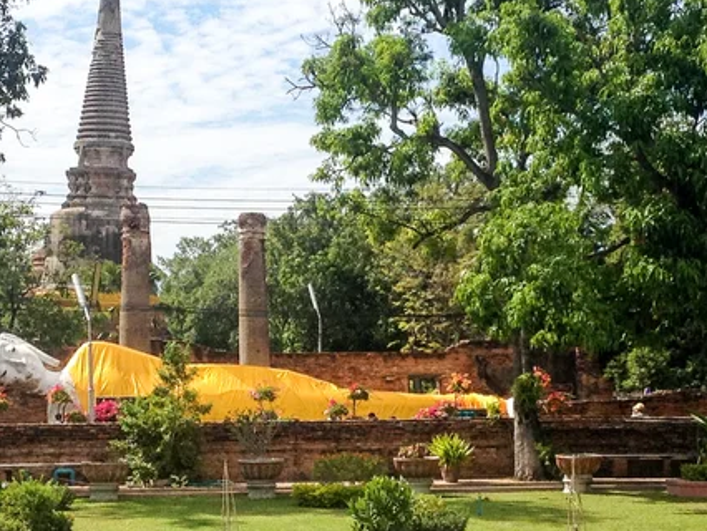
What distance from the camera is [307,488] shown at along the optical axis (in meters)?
17.1

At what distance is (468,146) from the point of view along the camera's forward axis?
2211 cm

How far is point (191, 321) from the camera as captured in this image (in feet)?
183

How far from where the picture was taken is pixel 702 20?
18790 mm

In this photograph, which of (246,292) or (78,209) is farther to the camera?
(78,209)

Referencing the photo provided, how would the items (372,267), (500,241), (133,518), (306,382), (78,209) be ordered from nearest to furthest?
(133,518) < (500,241) < (306,382) < (372,267) < (78,209)

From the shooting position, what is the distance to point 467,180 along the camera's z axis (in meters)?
37.1

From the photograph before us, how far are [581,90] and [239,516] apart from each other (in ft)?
26.4

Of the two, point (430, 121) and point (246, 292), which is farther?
point (246, 292)

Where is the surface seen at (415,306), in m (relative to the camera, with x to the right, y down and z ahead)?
(1.96, 1.28, 39.80)

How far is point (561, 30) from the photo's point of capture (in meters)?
18.6

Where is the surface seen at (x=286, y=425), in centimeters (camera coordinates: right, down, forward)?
(-116, 277, 2186)

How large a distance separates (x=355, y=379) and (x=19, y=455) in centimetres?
1385

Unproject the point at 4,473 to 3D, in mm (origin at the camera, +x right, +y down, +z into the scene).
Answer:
(-5505, 3281, 19853)

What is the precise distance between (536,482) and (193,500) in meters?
5.89

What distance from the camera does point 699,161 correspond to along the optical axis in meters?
18.1

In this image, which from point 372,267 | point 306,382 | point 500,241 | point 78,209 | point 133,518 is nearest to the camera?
point 133,518

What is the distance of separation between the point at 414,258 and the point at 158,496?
72.8ft

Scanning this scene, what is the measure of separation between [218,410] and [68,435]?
3.92 metres

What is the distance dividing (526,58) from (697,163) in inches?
114

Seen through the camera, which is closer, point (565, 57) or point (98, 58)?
point (565, 57)

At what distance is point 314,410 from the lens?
2598cm

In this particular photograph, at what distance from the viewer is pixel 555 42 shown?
1850 cm
